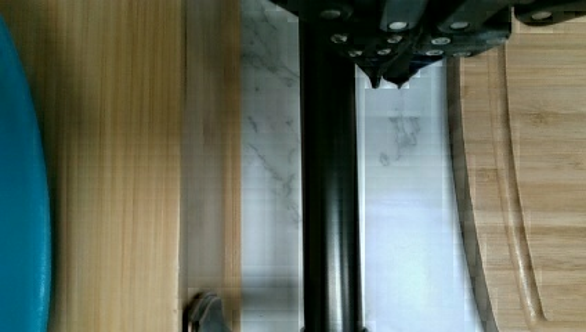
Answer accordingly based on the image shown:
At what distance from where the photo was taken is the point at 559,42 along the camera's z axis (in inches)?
9.08

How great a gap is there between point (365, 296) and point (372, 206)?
46 mm

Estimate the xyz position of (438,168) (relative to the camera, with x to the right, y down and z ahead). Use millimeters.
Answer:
(74, 3, 227)

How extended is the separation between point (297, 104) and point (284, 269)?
0.287 feet

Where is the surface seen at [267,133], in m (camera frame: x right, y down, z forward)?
(-0.017, -0.015, 0.229)

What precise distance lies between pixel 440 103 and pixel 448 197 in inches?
2.00

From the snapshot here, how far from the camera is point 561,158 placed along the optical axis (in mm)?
225

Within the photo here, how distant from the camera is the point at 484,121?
228 mm

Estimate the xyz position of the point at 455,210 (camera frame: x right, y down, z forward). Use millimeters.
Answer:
(82, 26, 224)

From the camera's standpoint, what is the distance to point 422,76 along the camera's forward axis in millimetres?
233

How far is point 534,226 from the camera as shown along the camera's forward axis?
0.221 metres

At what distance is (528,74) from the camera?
229 mm

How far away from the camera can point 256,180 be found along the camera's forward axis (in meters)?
0.226

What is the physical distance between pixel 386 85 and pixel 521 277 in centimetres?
12.1

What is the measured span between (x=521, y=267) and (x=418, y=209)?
0.059 metres

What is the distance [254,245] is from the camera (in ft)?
0.731

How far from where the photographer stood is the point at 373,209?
0.225 meters
